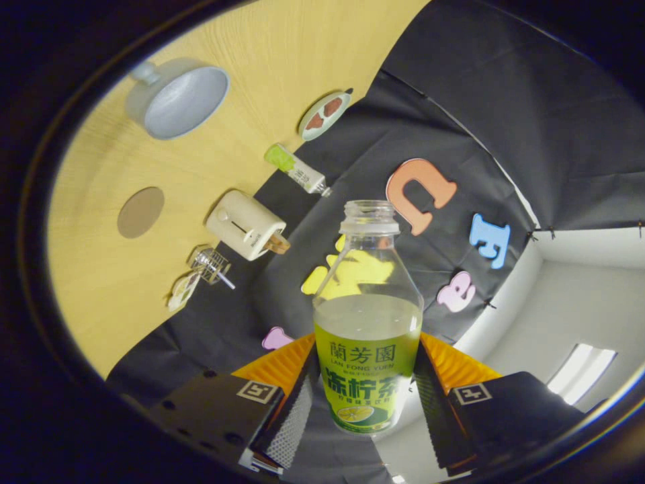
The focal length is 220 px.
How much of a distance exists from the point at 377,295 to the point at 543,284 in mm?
2061

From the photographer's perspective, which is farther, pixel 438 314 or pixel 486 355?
pixel 486 355

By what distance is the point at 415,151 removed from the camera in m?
0.76

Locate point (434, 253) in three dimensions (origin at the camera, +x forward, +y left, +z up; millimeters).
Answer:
(887, -502, -57)

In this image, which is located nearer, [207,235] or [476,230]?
[207,235]

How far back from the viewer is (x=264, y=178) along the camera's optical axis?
73.2 cm

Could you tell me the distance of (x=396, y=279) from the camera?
10.2 cm

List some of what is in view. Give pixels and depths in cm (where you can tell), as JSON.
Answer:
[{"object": "cream toaster", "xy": [246, 224], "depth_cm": 51.2}, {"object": "stick", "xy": [227, 281]}, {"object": "green label", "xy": [295, 169], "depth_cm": 53.4}, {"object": "round brown coaster", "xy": [140, 212]}, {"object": "grey cup", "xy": [178, 97]}, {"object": "counter", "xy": [116, 289]}]

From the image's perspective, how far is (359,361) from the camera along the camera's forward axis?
9.1cm

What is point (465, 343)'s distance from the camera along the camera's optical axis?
3.590 feet

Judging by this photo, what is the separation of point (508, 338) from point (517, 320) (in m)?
0.19

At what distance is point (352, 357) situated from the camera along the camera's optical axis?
0.09 m

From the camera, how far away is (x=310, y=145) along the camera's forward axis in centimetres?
74.6

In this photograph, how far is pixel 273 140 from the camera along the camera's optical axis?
0.57 meters

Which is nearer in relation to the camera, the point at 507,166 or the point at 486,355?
the point at 507,166

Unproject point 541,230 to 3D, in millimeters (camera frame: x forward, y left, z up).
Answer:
(823, -1348, 101)

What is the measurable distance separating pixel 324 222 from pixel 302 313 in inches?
17.79

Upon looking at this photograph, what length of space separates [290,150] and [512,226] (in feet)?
4.03
